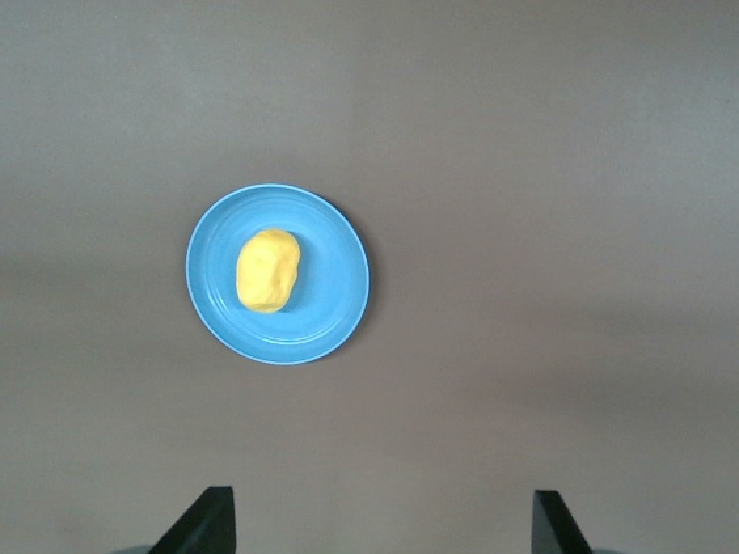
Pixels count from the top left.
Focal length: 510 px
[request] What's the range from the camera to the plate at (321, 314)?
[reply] 57.5 centimetres.
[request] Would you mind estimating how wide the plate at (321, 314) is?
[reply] 20.1 centimetres.
